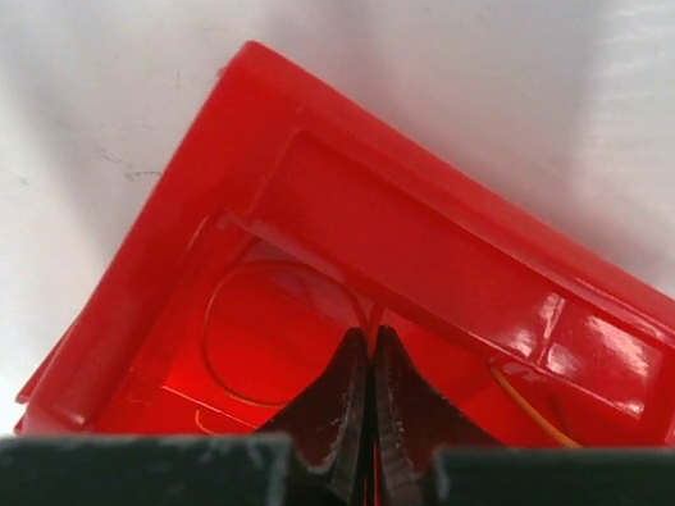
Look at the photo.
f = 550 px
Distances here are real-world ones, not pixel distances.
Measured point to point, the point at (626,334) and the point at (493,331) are 3 cm apart.
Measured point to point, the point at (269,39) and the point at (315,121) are 3 cm apart.
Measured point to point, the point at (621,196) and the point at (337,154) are 7 cm apart.
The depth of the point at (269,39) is 12 cm.
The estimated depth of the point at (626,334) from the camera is 12 cm.
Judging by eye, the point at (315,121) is 10 cm from the camera.
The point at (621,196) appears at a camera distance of 12 cm.
